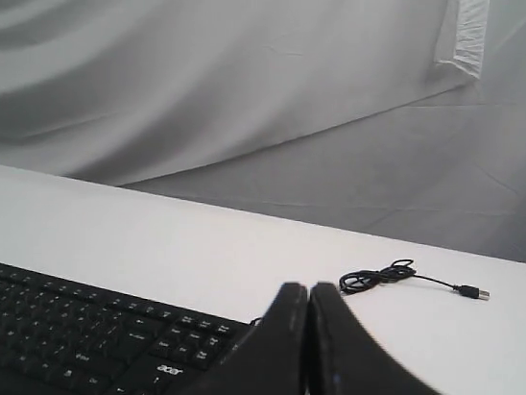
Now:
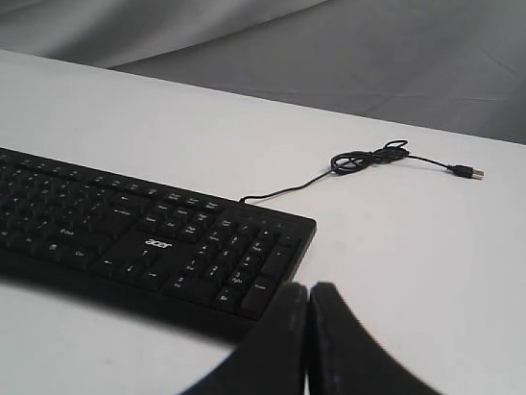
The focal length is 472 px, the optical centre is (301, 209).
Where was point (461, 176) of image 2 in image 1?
[467, 296]
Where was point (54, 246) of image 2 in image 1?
[69, 372]
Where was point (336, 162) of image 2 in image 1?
[344, 282]
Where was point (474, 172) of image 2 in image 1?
[480, 292]
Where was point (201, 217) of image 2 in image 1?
[212, 341]
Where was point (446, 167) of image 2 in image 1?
[452, 287]
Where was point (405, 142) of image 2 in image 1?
[411, 261]
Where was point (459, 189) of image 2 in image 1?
[465, 311]
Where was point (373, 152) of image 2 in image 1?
[380, 271]
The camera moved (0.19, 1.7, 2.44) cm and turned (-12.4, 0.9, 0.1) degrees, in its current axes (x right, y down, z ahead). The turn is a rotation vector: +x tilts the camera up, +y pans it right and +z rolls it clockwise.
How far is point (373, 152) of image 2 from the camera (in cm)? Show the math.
Match in image 1: (380, 271)
Lens distortion: small
Without the rotation = (380, 271) rotated by (12.4, -0.9, -0.1) degrees = (372, 168)
Parallax in y = 168 − 152 = 16 px
Pixels from centre = 168 − 209 = -41 px
Depth = (focal length × move down − pixels from centre × move ahead) / parallax = (472 × 1.7 − (-41) × 2.44) / 16 = (802.4 − (-100.04)) / 16 = 902.44 / 16 = 56.4 cm
